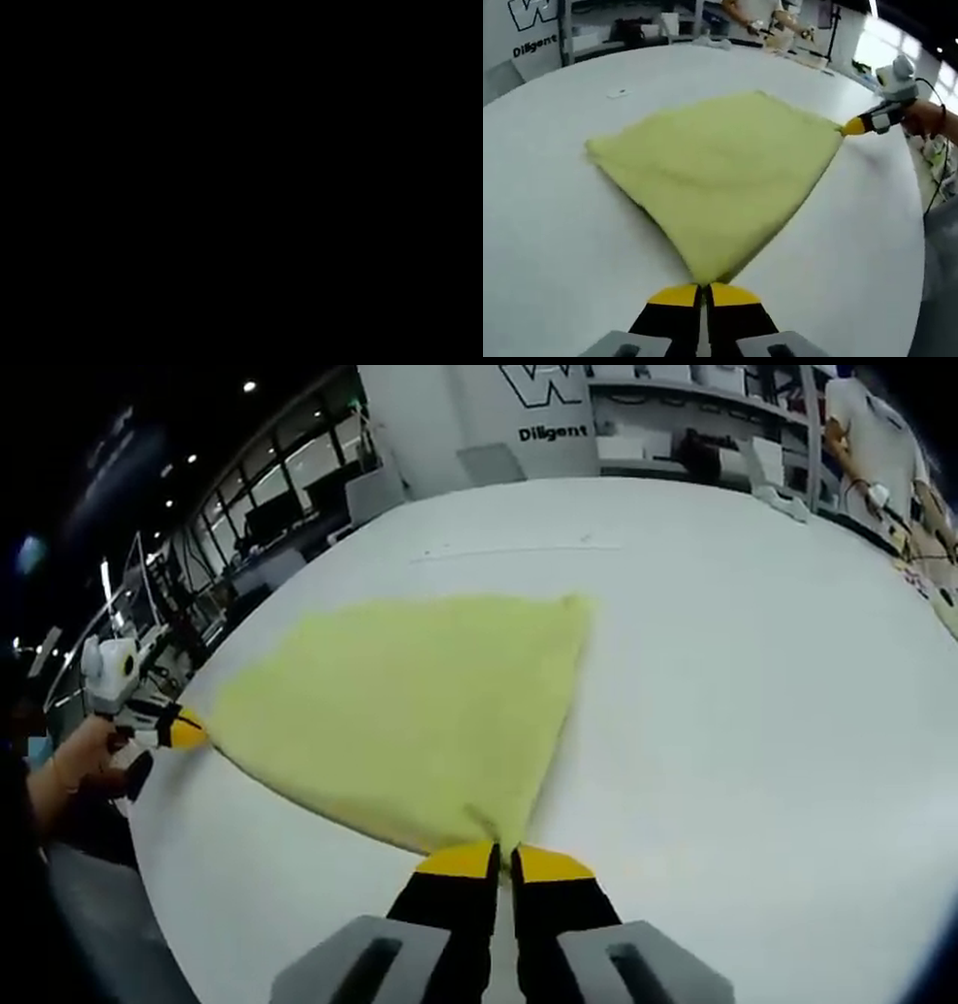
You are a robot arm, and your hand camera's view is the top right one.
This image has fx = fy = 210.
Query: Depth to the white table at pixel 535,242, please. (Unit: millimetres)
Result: The depth is 118 millimetres.
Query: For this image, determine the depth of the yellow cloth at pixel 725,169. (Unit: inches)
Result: Looks like 8.1 inches.
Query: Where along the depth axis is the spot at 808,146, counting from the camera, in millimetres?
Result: That's 278 millimetres.
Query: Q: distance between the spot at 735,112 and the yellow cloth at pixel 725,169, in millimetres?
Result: approx 149 millimetres
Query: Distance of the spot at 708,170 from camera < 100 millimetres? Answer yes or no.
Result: no
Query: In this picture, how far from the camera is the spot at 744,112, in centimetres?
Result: 31.9 centimetres or so.
